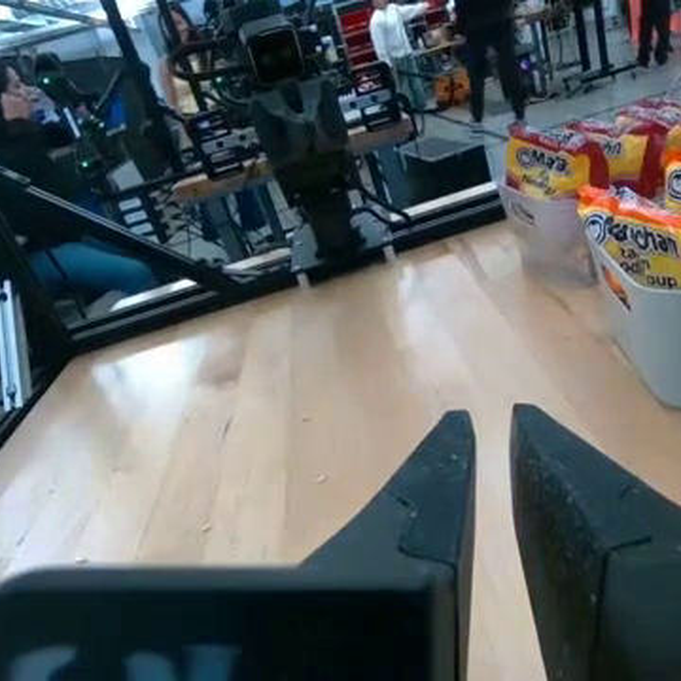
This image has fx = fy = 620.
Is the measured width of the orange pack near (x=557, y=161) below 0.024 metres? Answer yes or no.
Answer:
no
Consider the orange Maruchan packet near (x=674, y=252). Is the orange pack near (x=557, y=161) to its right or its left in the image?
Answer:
left
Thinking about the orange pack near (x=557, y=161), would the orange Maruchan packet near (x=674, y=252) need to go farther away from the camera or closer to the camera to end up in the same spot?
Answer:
farther
